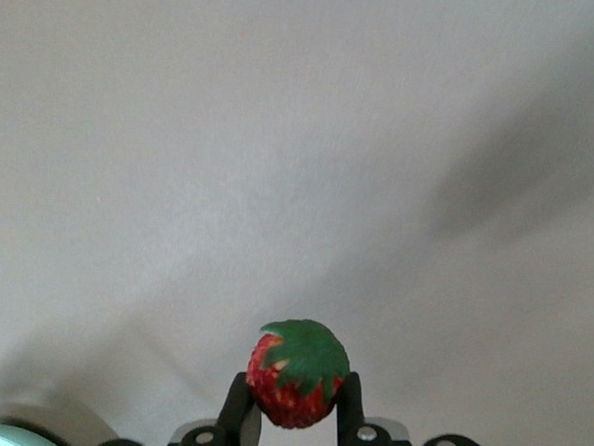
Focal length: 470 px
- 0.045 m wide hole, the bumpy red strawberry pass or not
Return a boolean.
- True
